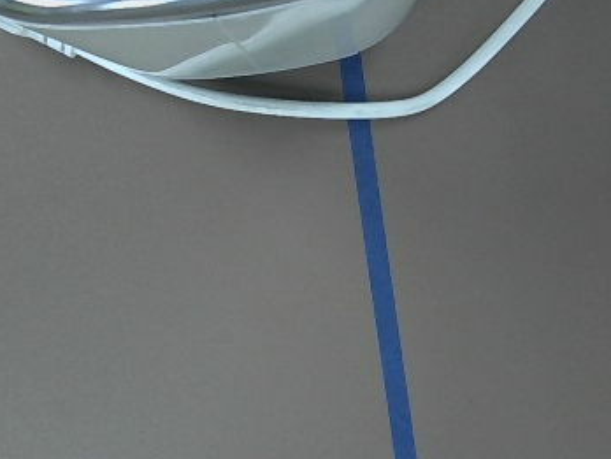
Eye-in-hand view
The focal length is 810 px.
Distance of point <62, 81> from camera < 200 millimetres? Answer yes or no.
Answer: No
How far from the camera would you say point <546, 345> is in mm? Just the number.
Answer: 376
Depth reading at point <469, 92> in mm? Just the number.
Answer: 365
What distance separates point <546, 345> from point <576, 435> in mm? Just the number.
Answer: 44
